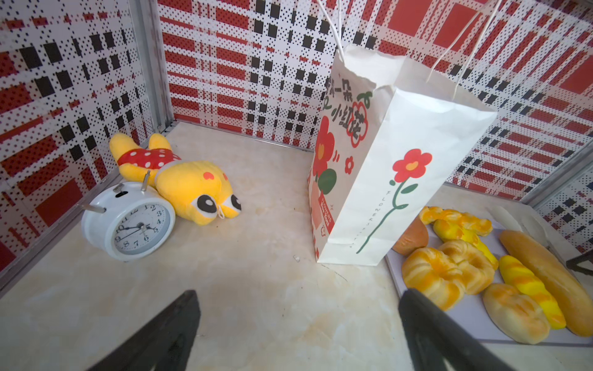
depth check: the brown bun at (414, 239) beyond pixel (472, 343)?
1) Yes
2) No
1) Yes
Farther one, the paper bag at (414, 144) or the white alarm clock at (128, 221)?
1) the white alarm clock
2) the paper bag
1) the white alarm clock
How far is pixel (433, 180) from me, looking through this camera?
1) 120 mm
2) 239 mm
2) 239 mm
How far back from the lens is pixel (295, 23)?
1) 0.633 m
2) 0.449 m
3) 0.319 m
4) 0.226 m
2) 0.449 m
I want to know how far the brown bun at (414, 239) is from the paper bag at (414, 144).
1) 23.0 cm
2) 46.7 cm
1) 23.0 cm
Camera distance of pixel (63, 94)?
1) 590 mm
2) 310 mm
2) 310 mm
